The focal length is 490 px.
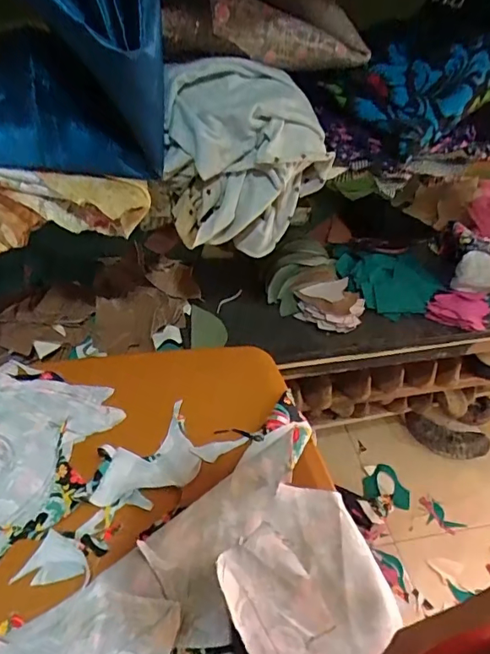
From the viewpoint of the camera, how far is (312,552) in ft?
1.360

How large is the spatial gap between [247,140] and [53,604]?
45.0 cm

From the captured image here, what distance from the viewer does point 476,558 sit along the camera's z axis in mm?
1127

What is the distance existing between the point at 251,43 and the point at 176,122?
12.6 centimetres

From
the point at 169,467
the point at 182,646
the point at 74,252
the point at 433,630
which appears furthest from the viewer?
the point at 74,252

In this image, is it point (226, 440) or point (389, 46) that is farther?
point (389, 46)

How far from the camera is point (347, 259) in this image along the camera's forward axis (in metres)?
0.831

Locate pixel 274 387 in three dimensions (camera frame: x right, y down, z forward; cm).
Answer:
(3.4, 6.8, 54.8)

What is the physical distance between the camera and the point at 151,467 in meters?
0.455

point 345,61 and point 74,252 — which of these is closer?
point 345,61

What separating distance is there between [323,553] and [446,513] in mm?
936

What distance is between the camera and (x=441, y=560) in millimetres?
1117

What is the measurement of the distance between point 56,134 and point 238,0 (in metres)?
0.240

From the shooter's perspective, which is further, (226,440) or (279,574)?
(226,440)

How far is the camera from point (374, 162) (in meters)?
0.588

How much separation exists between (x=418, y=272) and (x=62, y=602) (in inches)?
28.43

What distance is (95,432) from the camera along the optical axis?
1.580 ft

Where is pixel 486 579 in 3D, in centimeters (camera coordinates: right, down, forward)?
(54.3, 56.7, 110.1)

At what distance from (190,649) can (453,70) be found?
2.125 feet

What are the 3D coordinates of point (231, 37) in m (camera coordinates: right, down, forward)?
(-0.014, -0.304, 0.514)

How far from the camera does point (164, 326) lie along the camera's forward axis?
704mm

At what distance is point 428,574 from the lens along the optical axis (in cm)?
109.1

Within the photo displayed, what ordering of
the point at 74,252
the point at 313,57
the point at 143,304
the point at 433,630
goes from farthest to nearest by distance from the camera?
the point at 74,252 → the point at 143,304 → the point at 313,57 → the point at 433,630
